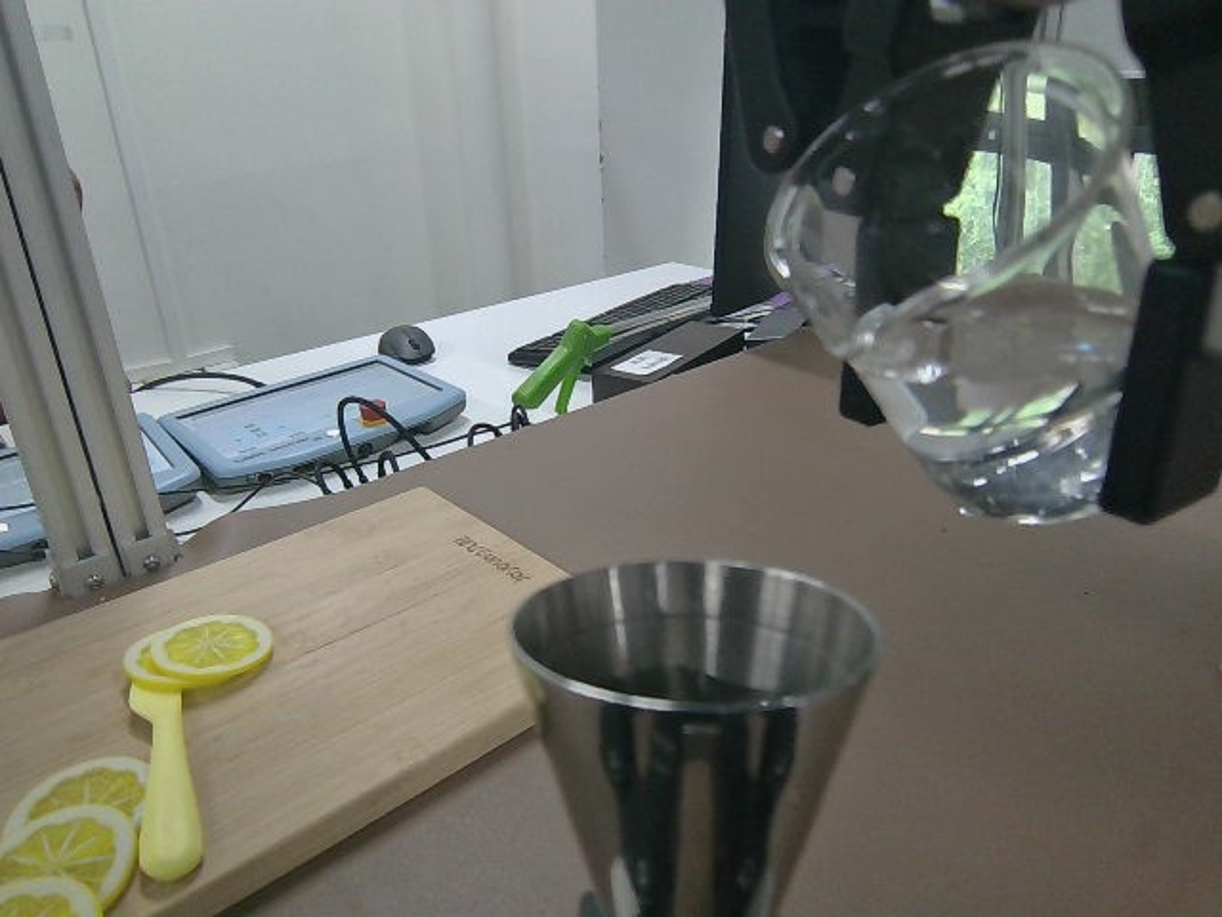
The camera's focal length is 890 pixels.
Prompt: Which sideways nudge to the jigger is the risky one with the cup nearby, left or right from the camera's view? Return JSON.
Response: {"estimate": "right"}

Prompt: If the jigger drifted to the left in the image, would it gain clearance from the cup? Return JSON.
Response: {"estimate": "yes"}

